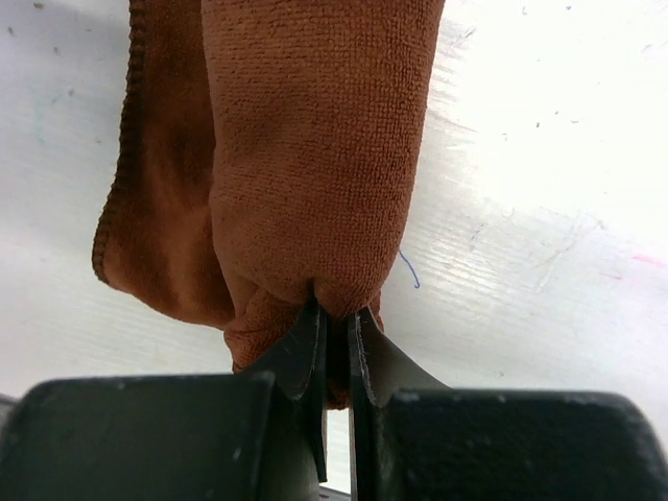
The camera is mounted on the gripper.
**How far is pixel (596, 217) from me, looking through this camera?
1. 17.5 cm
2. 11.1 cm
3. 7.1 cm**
1

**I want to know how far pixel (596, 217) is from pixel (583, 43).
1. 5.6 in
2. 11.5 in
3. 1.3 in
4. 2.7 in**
4

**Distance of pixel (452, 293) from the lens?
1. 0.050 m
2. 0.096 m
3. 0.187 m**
3

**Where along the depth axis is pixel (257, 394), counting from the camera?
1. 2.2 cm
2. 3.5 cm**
2

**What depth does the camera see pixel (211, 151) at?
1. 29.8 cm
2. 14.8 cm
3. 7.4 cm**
2

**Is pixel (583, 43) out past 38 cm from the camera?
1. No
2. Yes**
1

